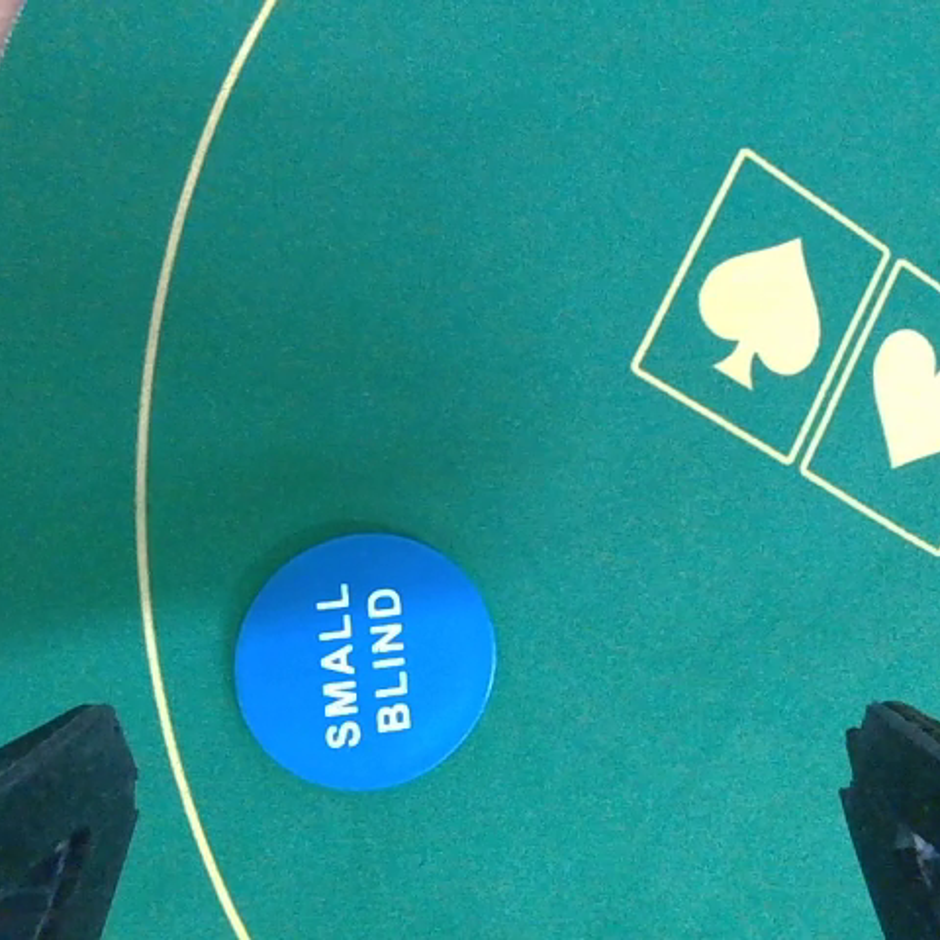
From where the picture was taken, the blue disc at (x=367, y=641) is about 0.144 m away.
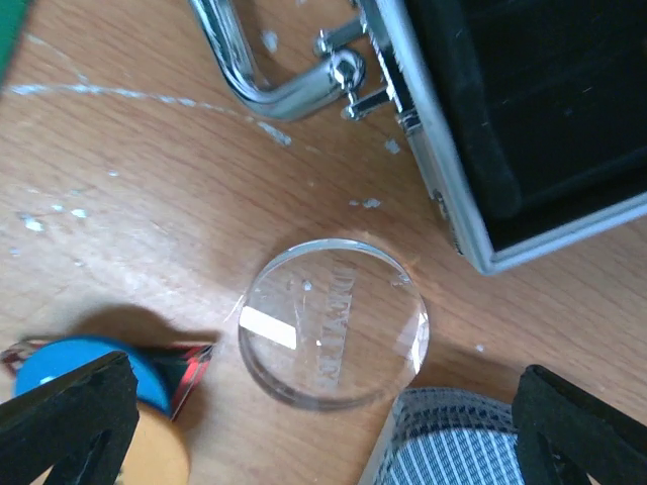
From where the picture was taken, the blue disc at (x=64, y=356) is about 0.119 m away.
